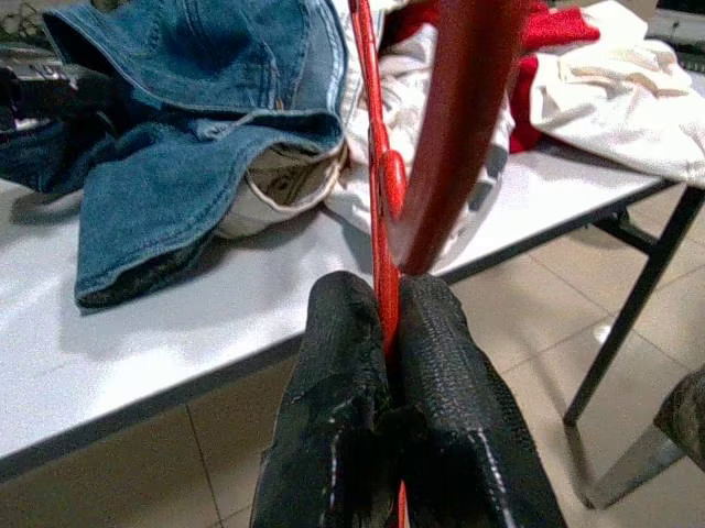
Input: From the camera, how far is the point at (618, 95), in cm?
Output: 39.3 centimeters.
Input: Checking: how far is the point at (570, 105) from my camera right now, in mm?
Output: 396 millimeters.
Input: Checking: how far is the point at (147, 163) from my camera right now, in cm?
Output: 27.1 centimeters.
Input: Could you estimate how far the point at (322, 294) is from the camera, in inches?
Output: 3.1 inches.
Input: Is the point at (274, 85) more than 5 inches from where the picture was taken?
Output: Yes.
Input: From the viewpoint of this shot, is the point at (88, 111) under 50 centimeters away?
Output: Yes.
